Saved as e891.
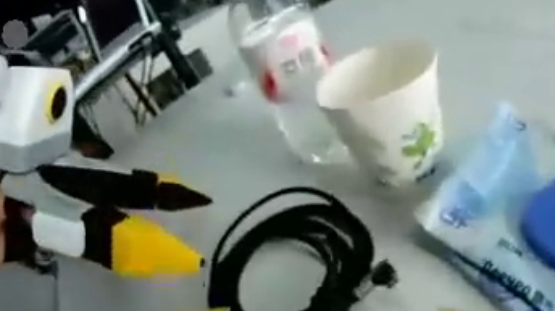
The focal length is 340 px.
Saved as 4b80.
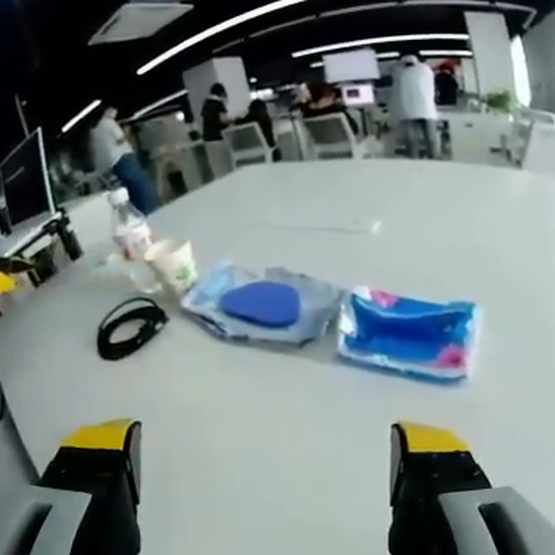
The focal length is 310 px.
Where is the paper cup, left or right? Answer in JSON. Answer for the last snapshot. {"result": "left"}
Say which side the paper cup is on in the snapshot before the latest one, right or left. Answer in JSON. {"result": "right"}
